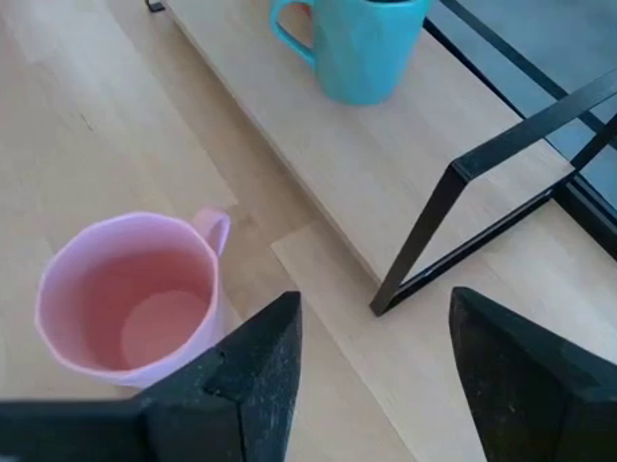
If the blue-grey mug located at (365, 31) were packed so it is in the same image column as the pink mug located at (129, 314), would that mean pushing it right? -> no
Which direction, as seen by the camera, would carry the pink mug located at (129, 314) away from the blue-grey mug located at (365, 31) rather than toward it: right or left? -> left
